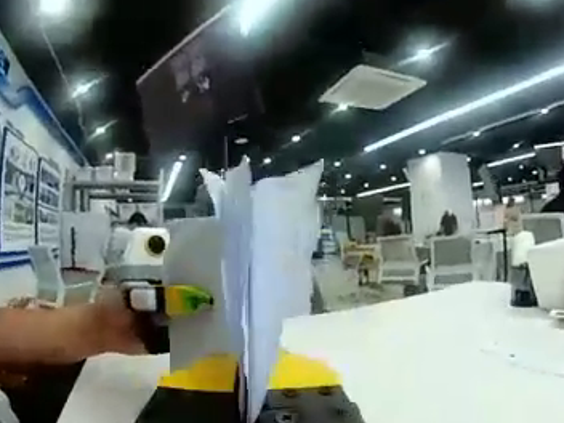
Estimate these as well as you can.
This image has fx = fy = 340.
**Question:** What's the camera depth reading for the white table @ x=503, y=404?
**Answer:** 0.9 ft

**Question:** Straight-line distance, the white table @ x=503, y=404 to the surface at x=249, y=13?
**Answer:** 8.6 ft

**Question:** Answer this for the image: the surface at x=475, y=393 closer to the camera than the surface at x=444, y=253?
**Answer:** yes

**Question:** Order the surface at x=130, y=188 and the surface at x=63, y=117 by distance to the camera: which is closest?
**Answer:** the surface at x=63, y=117

